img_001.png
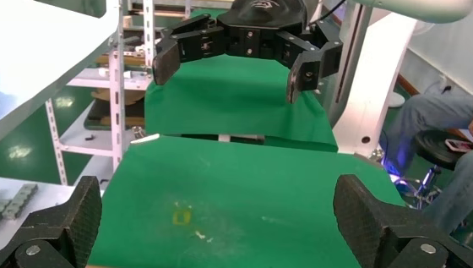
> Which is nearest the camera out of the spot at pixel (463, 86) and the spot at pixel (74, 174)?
the spot at pixel (74, 174)
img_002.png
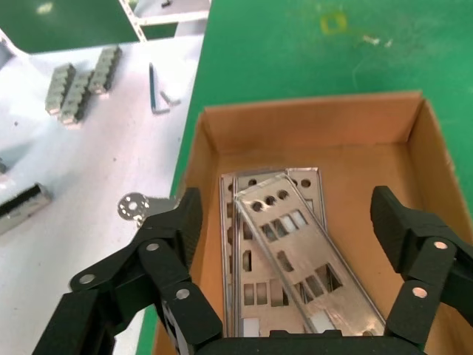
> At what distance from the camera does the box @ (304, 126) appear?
approx. 0.27m
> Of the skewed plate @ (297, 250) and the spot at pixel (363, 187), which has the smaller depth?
the skewed plate @ (297, 250)
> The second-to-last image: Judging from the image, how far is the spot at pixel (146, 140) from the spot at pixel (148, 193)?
approx. 0.21m
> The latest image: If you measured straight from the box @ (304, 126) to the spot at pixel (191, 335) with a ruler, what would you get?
approx. 0.22m
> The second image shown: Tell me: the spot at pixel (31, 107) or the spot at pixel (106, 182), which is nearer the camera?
the spot at pixel (106, 182)
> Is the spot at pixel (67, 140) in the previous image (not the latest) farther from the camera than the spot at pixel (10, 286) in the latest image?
yes
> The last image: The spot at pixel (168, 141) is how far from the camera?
approx. 0.49m
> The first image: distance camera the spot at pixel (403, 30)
approx. 1.80m
